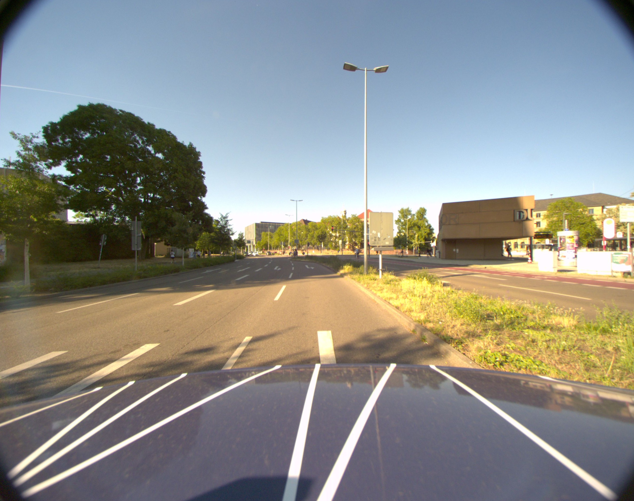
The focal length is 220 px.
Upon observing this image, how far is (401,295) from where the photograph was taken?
7344 mm

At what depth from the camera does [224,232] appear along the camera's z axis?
104 ft

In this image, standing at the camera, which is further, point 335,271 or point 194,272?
point 194,272

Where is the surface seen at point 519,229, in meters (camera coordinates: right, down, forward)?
(23.32, -2.77, 25.81)

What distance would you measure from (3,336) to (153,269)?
12671 millimetres

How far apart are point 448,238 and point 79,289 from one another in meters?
33.9

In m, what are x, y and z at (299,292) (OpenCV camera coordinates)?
(-0.78, 1.60, 9.06)

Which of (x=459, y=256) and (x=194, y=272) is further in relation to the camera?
(x=459, y=256)

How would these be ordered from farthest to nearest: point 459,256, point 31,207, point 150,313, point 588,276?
1. point 459,256
2. point 588,276
3. point 31,207
4. point 150,313

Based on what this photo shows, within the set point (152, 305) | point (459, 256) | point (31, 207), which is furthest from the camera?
point (459, 256)

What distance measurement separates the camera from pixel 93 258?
97.3ft

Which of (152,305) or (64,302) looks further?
(64,302)

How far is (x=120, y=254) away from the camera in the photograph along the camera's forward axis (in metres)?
34.3

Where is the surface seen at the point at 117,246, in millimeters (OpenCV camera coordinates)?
(-30839, -1006, 34205)

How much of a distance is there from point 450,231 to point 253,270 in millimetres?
25083

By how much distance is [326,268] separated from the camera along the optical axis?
769 inches

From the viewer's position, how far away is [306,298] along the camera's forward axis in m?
7.78

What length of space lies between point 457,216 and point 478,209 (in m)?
2.28

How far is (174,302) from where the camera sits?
25.9 feet

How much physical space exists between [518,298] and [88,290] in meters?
17.9

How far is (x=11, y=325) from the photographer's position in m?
5.65

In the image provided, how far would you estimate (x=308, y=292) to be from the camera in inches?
346

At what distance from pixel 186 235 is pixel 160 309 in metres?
15.2
